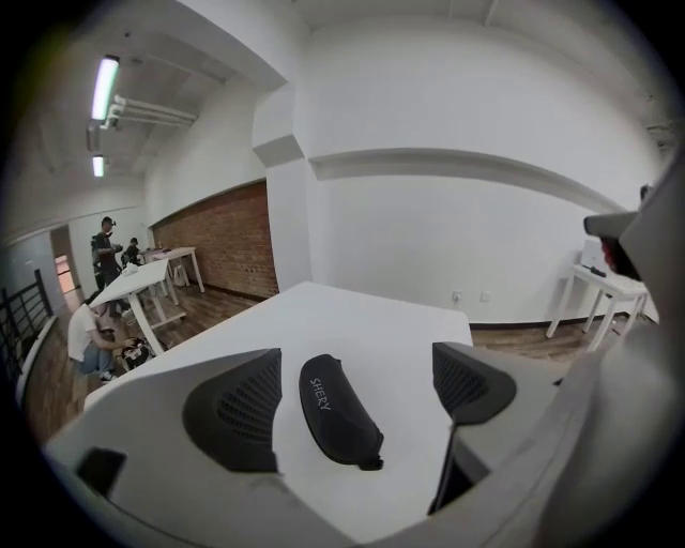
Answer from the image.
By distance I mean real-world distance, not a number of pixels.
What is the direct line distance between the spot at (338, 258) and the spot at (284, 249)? 47.9 centimetres
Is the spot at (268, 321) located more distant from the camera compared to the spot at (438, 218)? no
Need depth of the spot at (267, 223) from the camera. 150.1 centimetres
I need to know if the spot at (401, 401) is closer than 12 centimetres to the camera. no
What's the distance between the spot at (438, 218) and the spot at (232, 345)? 136.4 centimetres
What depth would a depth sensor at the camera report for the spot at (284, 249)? 131.4 centimetres
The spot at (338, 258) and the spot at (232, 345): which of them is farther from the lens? the spot at (338, 258)
